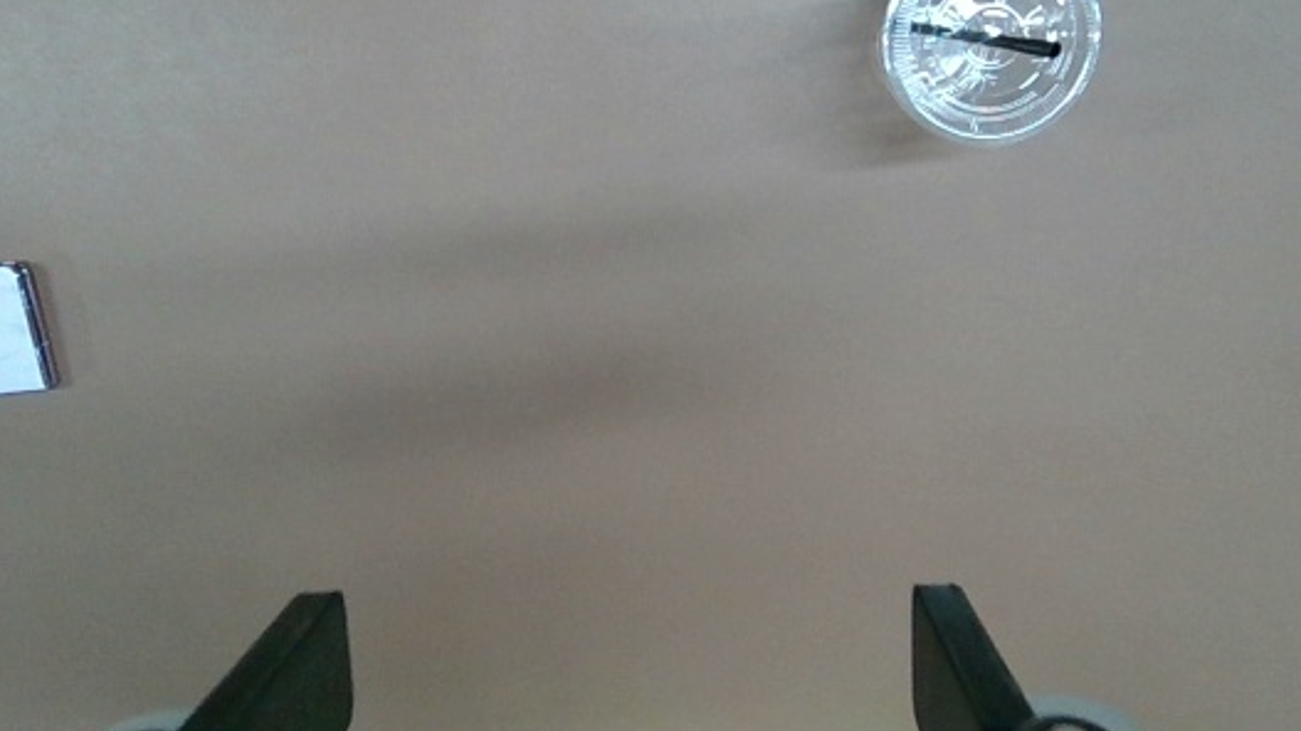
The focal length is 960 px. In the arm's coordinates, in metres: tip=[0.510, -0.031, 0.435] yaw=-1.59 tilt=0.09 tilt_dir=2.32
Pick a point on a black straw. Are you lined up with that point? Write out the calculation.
Black straw: at (996, 40)
Going straight down, the gripper lands at: (718, 223)
Offset right in the image ~ 0.131 m
Offset up in the image ~ 0.104 m
Image right, in the arm's axes = (cos(yaw), sin(yaw)) = (cos(-1.59), sin(-1.59)) = (-0.019, -1.000)
Image up, in the arm's axes = (-sin(yaw), cos(yaw)) = (1.000, -0.019)
Move = offset right * image right + offset up * image up = 0.131 * (-0.019, -1.000) + 0.104 * (1.000, -0.019) = (0.102, -0.133) m
New position = tip + move = (0.510, -0.031) + (0.102, -0.133) = (0.612, -0.164) m
Length of the move = sqrt(0.102**2 + (-0.133)**2) = 0.168 m
Lined up (within 0.02 m)? 0.168 >= 0.02, so no
